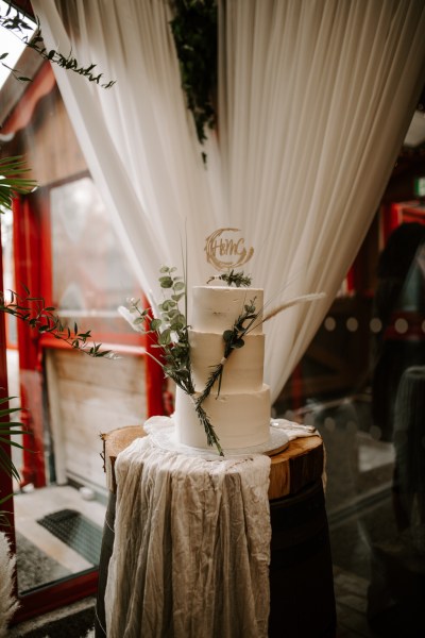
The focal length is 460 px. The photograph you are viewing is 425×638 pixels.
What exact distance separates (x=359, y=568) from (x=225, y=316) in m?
1.62

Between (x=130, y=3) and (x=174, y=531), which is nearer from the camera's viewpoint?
(x=174, y=531)

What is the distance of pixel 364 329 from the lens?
4.07 meters

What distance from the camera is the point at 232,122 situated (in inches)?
88.9

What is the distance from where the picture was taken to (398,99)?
1756 millimetres

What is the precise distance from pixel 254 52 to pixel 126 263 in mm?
1160

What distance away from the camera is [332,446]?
11.3 feet

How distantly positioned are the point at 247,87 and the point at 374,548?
7.13 feet

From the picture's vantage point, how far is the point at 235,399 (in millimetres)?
1341

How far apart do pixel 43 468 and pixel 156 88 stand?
1871 millimetres

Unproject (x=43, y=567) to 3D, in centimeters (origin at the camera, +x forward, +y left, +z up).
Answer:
(199, 73, -106)

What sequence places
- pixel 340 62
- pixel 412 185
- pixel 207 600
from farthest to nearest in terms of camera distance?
pixel 412 185 > pixel 340 62 > pixel 207 600

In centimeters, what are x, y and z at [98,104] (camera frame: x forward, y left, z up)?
(191, 47, 88)

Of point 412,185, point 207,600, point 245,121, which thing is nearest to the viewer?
point 207,600

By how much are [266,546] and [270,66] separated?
75.8 inches

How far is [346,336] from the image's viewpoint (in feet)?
13.7

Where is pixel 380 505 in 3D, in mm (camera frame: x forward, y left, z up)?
(2688, -976, -1081)

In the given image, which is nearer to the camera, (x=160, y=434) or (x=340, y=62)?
(x=160, y=434)

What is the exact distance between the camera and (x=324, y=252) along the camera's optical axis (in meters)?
1.90

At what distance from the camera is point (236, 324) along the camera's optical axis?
52.5 inches

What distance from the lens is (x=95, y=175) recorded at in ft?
6.25

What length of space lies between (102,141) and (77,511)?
1742mm

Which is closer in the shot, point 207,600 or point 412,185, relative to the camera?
point 207,600
